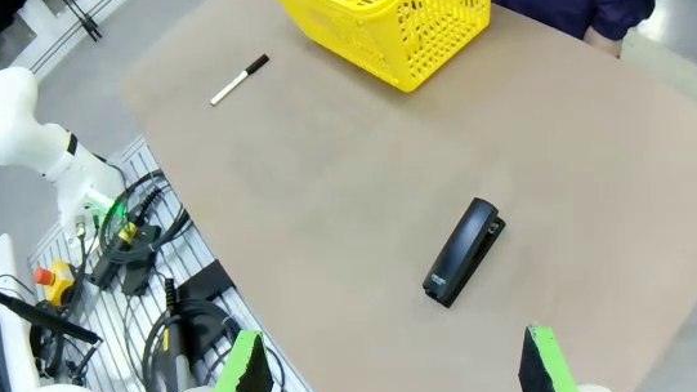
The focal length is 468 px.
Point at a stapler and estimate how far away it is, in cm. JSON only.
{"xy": [464, 249], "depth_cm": 48.0}
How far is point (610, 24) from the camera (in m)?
0.69
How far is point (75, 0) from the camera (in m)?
3.48
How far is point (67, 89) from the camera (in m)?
3.19
